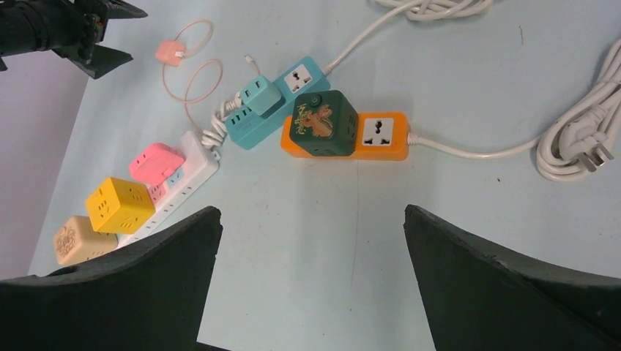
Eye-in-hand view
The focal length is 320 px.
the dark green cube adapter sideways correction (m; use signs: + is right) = +0.012
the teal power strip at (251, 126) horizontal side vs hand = left
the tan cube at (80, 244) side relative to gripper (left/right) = left
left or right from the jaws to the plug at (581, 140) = right
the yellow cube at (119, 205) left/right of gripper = left
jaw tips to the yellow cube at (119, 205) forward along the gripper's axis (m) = 0.158
